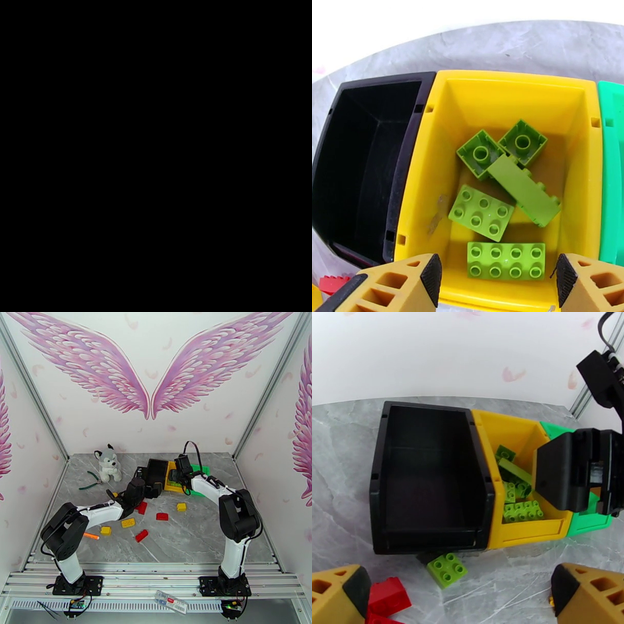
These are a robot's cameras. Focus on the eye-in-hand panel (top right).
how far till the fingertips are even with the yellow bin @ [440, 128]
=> 3.4 inches
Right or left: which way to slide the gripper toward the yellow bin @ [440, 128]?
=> left
